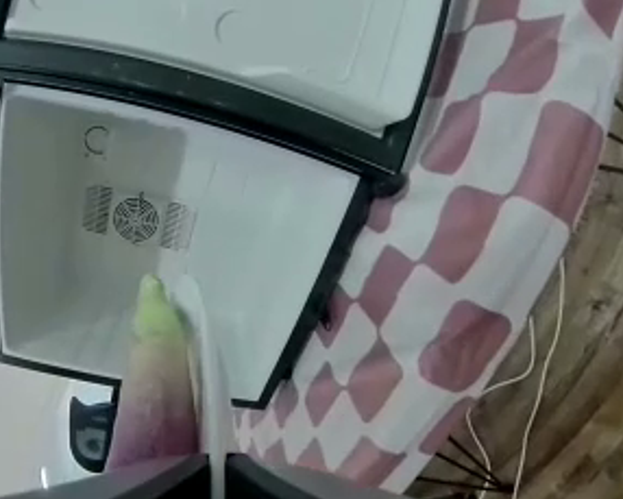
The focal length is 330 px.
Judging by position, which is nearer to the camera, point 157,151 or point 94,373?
point 94,373

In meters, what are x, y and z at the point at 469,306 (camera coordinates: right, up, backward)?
(0.141, -0.046, -0.290)

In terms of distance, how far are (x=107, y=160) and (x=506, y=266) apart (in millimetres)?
575

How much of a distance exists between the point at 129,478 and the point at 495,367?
1.117 feet

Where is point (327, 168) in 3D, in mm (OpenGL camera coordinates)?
(21, 98, -413)

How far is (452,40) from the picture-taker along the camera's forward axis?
37.9 cm

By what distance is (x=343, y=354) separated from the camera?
42.7 centimetres

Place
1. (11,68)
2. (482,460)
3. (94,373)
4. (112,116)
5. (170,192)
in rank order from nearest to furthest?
(11,68), (94,373), (112,116), (170,192), (482,460)

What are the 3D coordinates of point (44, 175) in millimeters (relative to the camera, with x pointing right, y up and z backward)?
(-370, 122, -373)

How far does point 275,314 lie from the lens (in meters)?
0.524

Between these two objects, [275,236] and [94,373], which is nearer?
[94,373]

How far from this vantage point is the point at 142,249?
564 millimetres

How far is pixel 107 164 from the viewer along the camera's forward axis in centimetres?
49.4

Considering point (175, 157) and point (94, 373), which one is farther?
point (175, 157)

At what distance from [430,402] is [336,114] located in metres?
0.299

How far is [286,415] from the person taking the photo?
0.506m

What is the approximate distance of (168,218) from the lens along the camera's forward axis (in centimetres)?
56.2

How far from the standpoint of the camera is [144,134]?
49.6cm

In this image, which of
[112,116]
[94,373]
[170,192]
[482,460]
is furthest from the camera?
[482,460]

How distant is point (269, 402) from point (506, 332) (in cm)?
39.0

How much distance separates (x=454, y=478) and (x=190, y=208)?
1.103 m

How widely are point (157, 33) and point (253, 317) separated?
47.2 cm

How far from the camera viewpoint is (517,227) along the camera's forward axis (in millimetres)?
272
